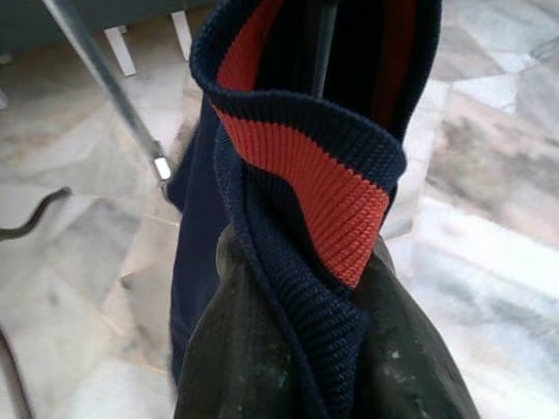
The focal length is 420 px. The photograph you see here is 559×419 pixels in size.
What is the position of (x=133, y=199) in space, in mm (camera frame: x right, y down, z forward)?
(-346, -23, 974)

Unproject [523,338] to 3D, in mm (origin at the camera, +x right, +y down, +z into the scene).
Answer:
(443, 235, 753)

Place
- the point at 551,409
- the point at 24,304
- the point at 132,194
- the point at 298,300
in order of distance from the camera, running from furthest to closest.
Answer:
1. the point at 132,194
2. the point at 24,304
3. the point at 551,409
4. the point at 298,300

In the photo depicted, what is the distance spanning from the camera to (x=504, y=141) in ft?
3.306

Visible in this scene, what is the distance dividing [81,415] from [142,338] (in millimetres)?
162

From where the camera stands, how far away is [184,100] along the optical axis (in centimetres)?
115.3

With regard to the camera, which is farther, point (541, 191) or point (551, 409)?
point (541, 191)

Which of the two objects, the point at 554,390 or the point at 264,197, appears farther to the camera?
the point at 554,390

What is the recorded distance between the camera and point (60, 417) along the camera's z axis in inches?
28.21

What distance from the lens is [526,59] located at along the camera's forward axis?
3.833ft

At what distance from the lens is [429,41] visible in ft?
0.222

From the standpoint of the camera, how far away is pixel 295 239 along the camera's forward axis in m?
0.063

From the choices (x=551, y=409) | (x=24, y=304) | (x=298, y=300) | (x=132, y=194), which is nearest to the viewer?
(x=298, y=300)

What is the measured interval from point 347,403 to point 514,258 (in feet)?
3.006

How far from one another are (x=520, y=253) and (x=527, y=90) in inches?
19.82

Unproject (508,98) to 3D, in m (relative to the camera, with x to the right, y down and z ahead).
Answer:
(0.595, -0.288, 1.088)

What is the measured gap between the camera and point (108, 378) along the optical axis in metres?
0.750

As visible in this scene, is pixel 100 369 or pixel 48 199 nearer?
pixel 100 369

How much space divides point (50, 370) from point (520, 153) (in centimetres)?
111.4

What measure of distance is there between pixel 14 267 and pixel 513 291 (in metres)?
1.034

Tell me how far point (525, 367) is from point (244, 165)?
84.2 cm

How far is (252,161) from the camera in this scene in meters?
0.061

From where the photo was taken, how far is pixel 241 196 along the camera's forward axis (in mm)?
66
